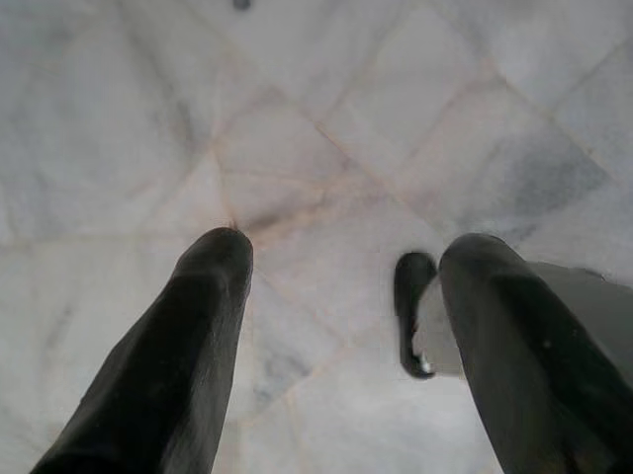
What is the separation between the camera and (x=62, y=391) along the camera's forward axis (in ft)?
2.25

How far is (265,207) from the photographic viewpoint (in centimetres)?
63.7

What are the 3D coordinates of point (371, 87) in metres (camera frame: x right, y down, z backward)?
(0.081, -0.227, -0.612)

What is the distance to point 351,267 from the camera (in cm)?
62.6

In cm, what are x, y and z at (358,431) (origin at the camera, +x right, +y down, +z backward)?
(6.4, 30.7, -63.4)

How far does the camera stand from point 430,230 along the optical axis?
2.007 ft

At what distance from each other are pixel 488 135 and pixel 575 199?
15.9 centimetres

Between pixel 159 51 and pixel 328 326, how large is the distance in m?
0.52

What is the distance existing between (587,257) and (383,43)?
442mm

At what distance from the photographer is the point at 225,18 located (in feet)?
2.06

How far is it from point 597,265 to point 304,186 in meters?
0.45

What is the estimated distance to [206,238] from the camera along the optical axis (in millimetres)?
103

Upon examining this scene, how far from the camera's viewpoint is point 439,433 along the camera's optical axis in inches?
24.46

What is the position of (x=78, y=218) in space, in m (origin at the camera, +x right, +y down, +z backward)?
(-0.399, -0.030, -0.667)

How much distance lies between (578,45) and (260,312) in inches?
24.36

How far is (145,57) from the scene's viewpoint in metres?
0.65

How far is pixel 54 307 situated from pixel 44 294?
0.091ft

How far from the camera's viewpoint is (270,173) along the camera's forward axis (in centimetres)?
63.4
